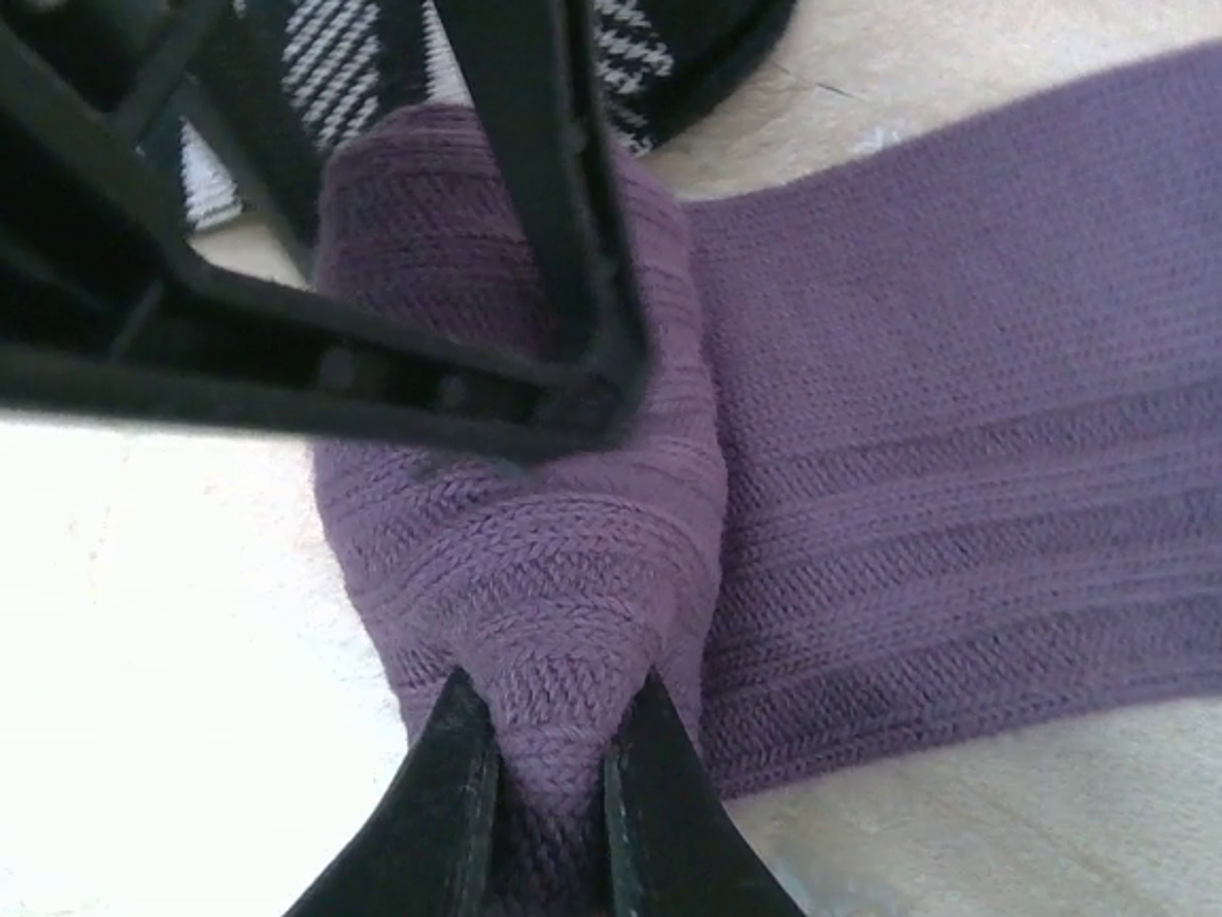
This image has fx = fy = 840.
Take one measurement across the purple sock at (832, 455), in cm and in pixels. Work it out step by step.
True span ≈ 8.1 cm
Opposite edges: (741, 197), (935, 743)
Span in pixels = √((935 − 741)² + (743 − 197)²) = 579 px
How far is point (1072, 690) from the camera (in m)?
0.10
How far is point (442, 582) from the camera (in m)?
0.08
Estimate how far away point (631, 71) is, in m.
0.13
